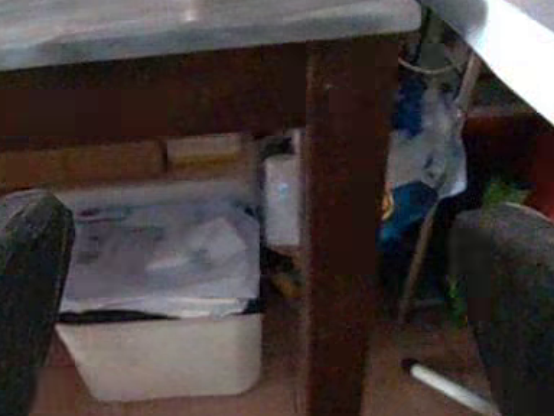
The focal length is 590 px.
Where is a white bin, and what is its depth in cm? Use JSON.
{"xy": [166, 357], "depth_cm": 92.9}
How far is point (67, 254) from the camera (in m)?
0.100
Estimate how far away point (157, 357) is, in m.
0.930
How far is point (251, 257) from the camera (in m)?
0.883
